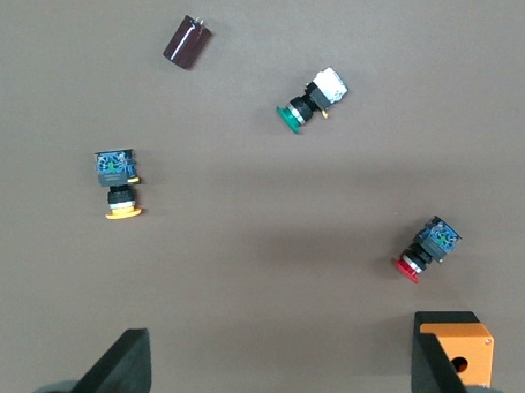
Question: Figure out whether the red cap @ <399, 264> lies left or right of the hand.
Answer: right

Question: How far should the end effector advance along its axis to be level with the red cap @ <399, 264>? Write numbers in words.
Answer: three hundred sixty-one millimetres

